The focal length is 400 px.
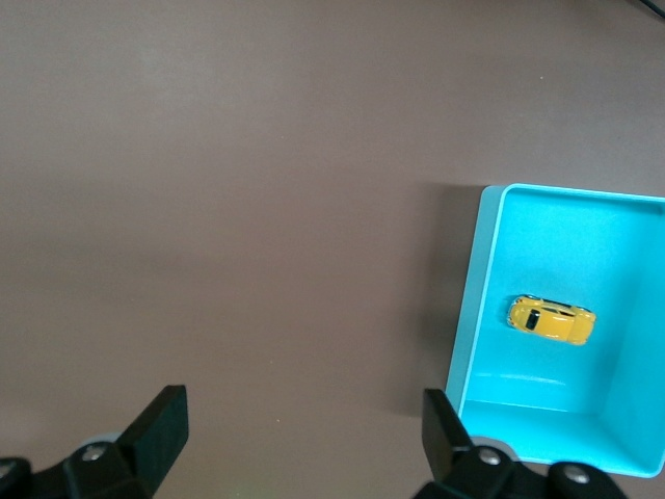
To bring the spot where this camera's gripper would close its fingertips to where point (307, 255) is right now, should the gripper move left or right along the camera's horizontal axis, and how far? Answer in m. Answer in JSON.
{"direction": "left", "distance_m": 0.026}

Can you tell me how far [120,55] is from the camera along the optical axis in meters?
0.491

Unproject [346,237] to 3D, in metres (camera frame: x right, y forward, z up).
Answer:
(0.015, 0.524, 0.018)

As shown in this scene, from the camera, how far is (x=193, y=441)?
2.013ft

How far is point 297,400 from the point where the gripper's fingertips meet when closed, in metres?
0.452

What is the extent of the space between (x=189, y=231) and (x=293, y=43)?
271mm

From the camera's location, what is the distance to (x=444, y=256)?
521 millimetres

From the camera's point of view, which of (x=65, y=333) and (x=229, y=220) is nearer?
(x=229, y=220)

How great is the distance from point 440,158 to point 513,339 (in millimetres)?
263

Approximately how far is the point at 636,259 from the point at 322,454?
0.507 meters

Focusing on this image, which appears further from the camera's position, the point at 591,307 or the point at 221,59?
the point at 591,307

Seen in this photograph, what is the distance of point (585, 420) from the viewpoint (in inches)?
21.10

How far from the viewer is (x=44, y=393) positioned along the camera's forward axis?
0.613 meters

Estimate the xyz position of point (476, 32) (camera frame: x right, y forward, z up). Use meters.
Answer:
(0.163, 0.459, 0.251)

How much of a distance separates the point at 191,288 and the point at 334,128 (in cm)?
28.9

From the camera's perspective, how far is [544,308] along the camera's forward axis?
49.5cm

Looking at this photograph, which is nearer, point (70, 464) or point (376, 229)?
point (70, 464)

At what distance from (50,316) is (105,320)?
0.276ft

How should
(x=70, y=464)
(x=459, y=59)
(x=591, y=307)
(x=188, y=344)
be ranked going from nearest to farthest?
(x=70, y=464)
(x=459, y=59)
(x=591, y=307)
(x=188, y=344)

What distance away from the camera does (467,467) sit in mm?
101

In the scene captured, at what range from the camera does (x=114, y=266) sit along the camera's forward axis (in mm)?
556

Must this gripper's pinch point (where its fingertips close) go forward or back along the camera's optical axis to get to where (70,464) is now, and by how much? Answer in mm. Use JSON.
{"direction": "back", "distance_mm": 62}

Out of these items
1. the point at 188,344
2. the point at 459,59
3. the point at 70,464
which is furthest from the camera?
the point at 188,344

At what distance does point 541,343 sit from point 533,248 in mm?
133

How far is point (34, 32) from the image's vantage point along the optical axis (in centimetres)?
49.2

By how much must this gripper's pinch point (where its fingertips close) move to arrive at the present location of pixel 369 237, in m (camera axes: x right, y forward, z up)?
(0.055, 0.358, 0.077)

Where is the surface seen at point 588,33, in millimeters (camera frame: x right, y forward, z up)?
(287, 451, 246)
